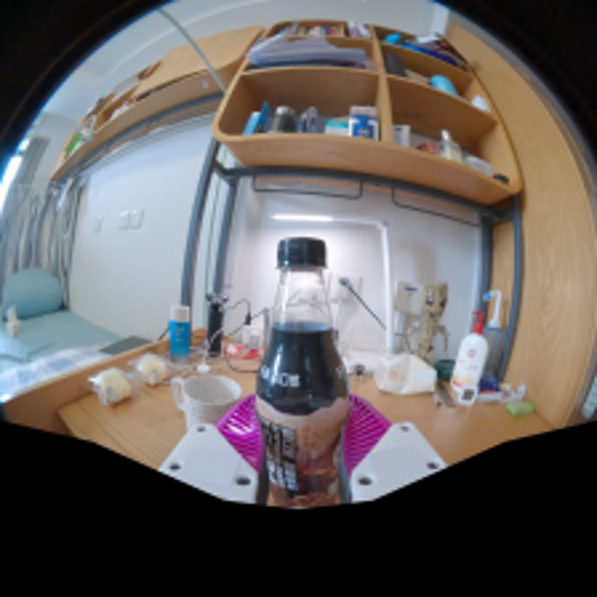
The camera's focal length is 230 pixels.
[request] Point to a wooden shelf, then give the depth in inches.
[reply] x=361, y=161, 19.0 in
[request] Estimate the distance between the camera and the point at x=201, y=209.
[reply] About 20.3 in from the camera.
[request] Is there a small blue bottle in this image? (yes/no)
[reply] Yes.
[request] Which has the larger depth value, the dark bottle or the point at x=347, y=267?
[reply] It would be the point at x=347, y=267.
